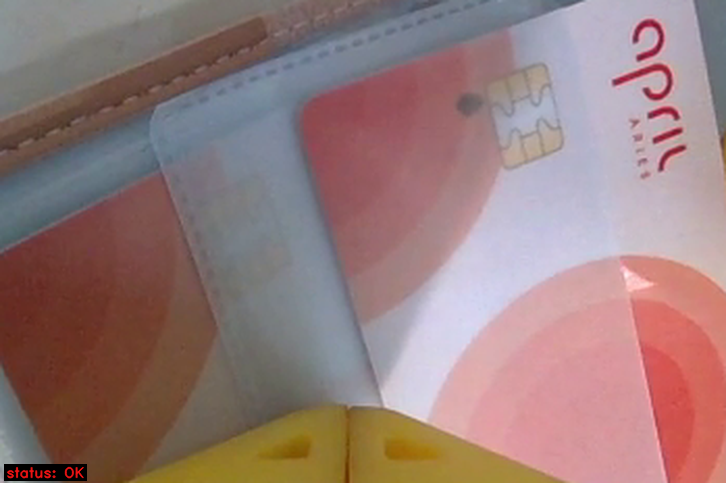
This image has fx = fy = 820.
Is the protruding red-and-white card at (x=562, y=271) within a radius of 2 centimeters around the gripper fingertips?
No.
